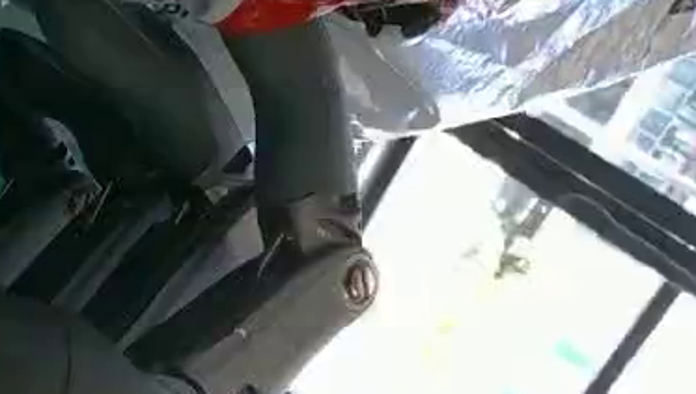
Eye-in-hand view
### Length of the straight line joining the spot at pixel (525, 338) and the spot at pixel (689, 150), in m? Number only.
0.70

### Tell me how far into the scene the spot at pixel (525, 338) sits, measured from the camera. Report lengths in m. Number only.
2.32

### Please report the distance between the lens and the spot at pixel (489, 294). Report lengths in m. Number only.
2.35

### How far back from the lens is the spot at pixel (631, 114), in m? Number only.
2.32

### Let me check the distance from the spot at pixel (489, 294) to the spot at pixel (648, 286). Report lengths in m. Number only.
0.43

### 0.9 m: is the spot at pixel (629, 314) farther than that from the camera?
Yes.

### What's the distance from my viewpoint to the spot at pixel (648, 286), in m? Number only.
2.21

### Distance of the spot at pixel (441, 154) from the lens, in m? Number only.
2.40

